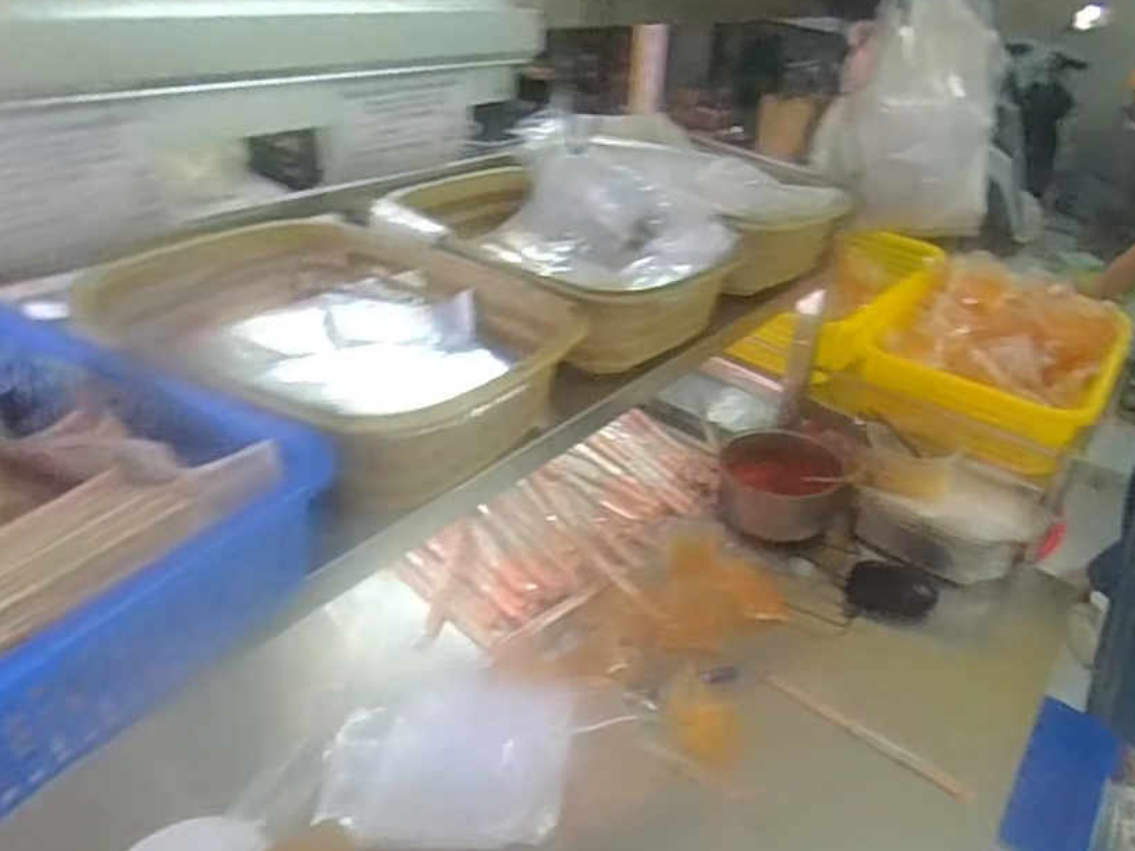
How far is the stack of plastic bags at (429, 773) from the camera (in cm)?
66.1
